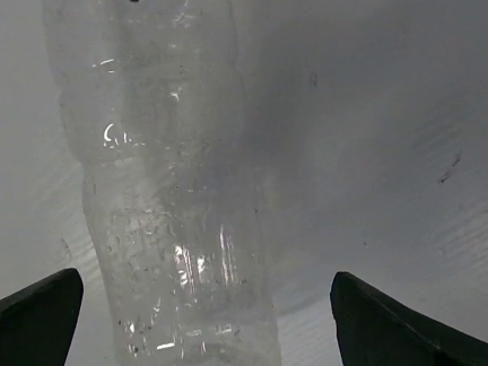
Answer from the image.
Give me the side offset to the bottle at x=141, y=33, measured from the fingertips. left by 2.6 centimetres
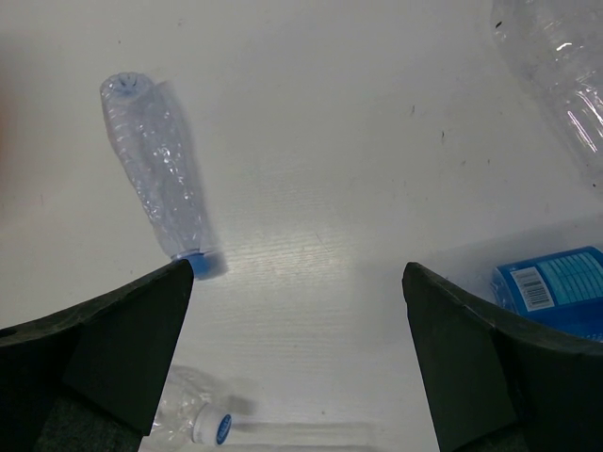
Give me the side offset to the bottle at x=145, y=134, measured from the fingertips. left by 17.5 centimetres
